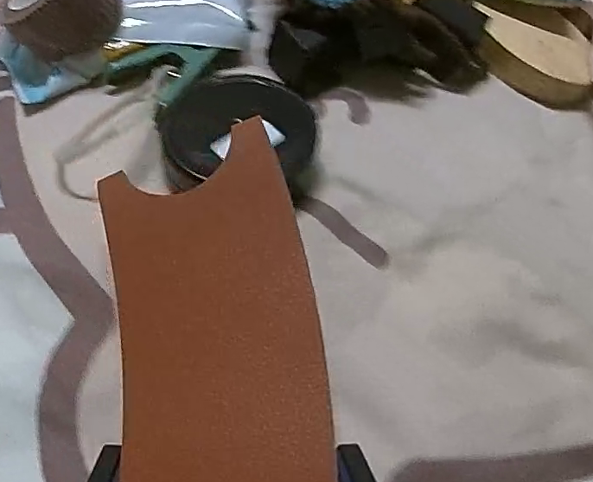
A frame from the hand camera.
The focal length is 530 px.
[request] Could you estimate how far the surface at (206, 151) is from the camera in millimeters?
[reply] 150
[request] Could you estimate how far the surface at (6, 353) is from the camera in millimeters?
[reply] 124
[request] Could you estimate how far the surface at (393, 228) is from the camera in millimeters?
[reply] 160
